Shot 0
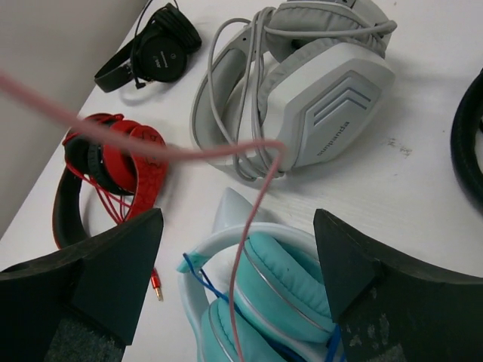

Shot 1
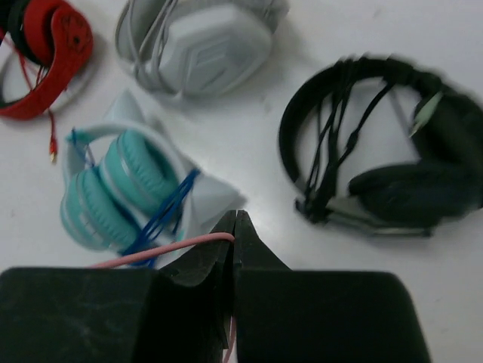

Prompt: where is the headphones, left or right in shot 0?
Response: left

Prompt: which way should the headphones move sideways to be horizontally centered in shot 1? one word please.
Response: left

